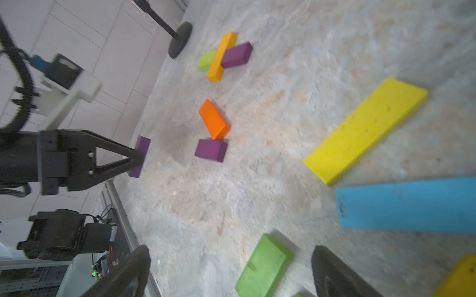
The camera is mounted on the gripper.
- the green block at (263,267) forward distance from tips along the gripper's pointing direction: 35 mm
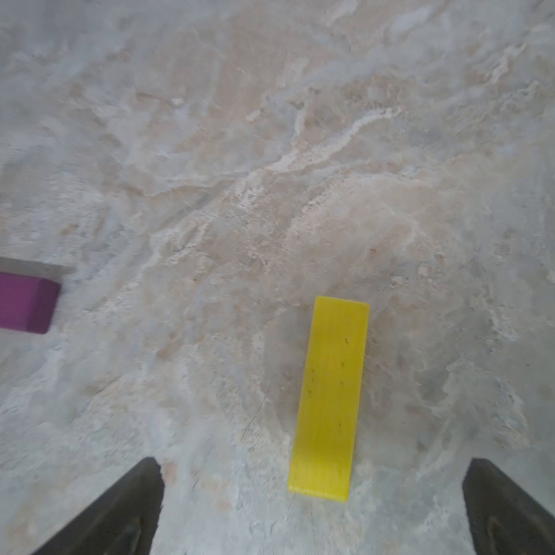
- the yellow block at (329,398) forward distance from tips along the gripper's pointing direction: 54 mm
